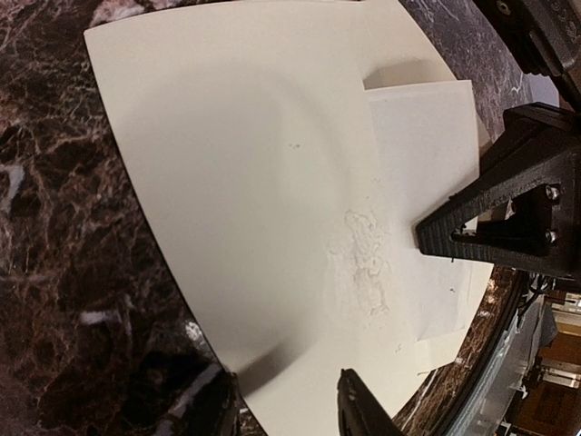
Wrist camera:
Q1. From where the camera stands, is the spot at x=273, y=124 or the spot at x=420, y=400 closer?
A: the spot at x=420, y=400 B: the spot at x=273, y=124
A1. B

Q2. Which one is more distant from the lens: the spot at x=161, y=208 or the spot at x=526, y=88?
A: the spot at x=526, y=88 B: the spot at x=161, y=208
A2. A

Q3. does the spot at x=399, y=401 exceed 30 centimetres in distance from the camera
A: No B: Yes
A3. A

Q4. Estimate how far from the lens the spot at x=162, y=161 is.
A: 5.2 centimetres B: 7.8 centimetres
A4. B

